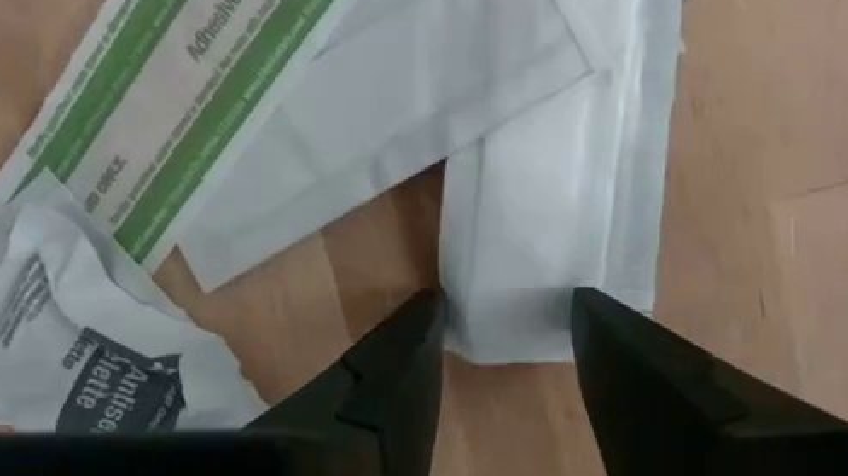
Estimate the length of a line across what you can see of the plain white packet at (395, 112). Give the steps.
Physical span ~ 3.0 cm
Endpoints: (344, 24), (426, 166)
Span in the image = sqrt((426 - 344)**2 + (166 - 24)**2) = 164 px
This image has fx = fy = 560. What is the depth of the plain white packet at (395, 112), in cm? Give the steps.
Distance from the camera = focal length * physical span / span in the image = 560 * 3.0 / 164 = 10.2 cm
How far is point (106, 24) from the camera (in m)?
0.10
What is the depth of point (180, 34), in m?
0.10
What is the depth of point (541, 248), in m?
0.10
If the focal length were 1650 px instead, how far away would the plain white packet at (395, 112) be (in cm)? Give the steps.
Distance from the camera = focal length * physical span / span in the image = 1650 * 3.0 / 164 = 30.2 cm
